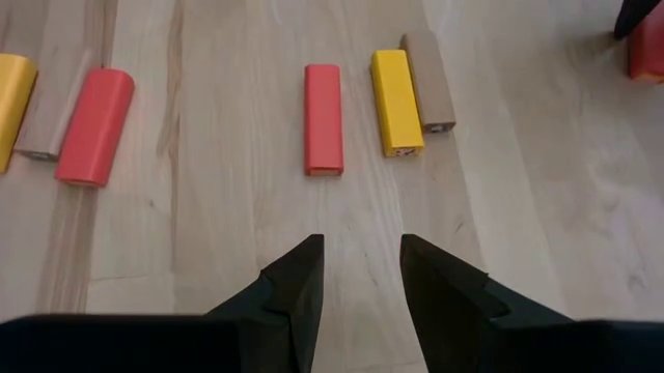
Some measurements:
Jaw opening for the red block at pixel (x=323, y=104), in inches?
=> 0.9 inches.
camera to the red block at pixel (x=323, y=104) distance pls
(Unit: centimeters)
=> 21.9 centimeters.
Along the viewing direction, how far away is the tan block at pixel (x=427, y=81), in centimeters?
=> 23.1 centimeters.
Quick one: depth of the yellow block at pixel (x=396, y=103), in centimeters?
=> 22.3 centimeters.
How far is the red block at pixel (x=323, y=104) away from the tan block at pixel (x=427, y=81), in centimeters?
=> 7.5 centimeters.
